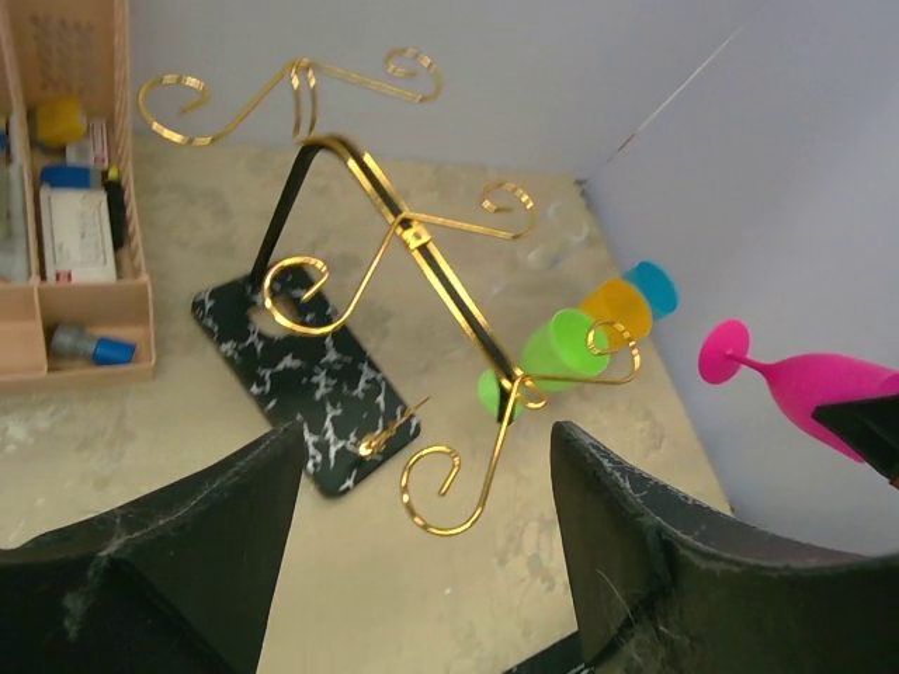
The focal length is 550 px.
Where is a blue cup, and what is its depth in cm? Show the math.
Location: (651, 280)
Opposite edges: (636, 264), (671, 312)
Apparent size = √((671 − 636)² + (312 − 264)²) = 59 px
Actual size ≈ 8.1 cm
Depth = focal length × actual size / apparent size = 550 × 8.1 / 59 = 75.5 cm
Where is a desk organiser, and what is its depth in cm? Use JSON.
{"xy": [61, 48], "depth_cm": 52.9}
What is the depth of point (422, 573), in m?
0.583
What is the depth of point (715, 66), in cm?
87.3
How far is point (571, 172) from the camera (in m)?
1.057
